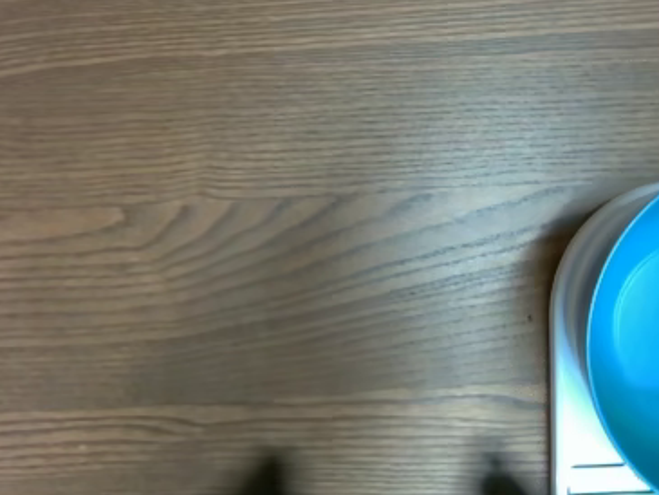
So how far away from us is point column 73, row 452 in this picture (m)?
About 0.37 m.
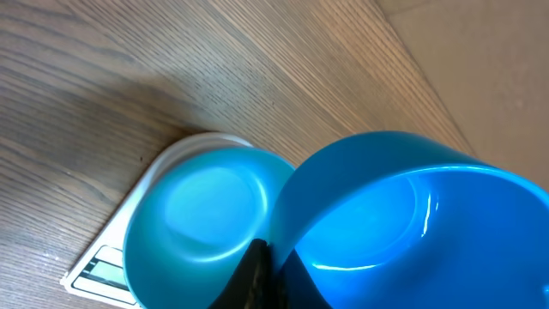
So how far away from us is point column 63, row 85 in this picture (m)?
About 0.24 m.
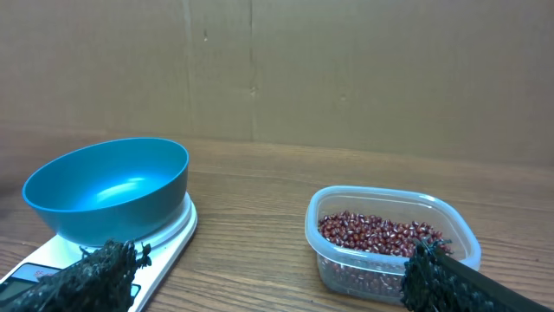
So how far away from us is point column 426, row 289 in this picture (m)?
About 0.09 m.
